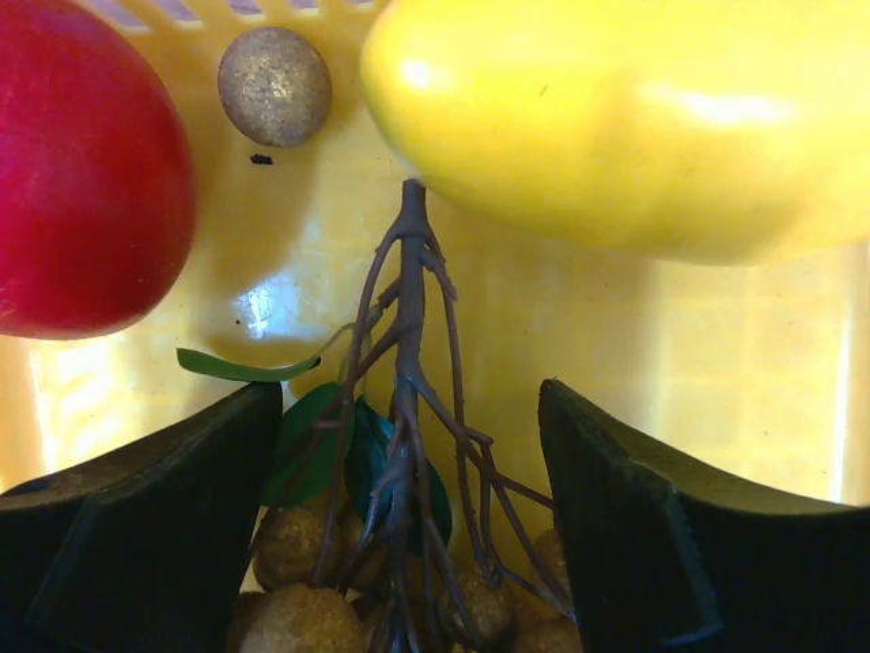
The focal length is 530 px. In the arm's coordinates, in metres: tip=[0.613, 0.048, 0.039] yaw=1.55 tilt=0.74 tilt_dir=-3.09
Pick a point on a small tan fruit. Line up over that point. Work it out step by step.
Small tan fruit: pixel (273, 75)
Spot straight below the gripper: (408, 392)
Gap right in the image ~ -0.028 m
Gap up in the image ~ 0.078 m
Image right, in the arm's axes = (cos(yaw), sin(yaw)) = (cos(1.55), sin(1.55)) = (0.021, 1.000)
Image up, in the arm's axes = (-sin(yaw), cos(yaw)) = (-1.000, 0.021)
Move = gap right * image right + gap up * image up = -0.028 * (0.021, 1.000) + 0.078 * (-1.000, 0.021) = (-0.079, -0.026) m
Goal = tip + move = (0.613, 0.048) + (-0.079, -0.026) = (0.534, 0.022) m
Length of the move = sqrt((-0.079)**2 + (-0.026)**2) = 0.083 m
Lined up already (within 0.02 m)? 0.083 >= 0.02, so no
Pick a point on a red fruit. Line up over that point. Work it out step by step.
Red fruit: pixel (98, 203)
Spot straight below the gripper: (408, 392)
Gap right in the image ~ -0.053 m
Gap up in the image ~ 0.048 m
Image right, in the arm's axes = (cos(yaw), sin(yaw)) = (cos(1.55), sin(1.55)) = (0.021, 1.000)
Image up, in the arm's axes = (-sin(yaw), cos(yaw)) = (-1.000, 0.021)
Move = gap right * image right + gap up * image up = -0.053 * (0.021, 1.000) + 0.048 * (-1.000, 0.021) = (-0.049, -0.052) m
Goal = tip + move = (0.613, 0.048) + (-0.049, -0.052) = (0.564, -0.004) m
Length of the move = sqrt((-0.049)**2 + (-0.052)**2) = 0.071 m
Lined up already (within 0.02 m)? 0.071 >= 0.02, so no
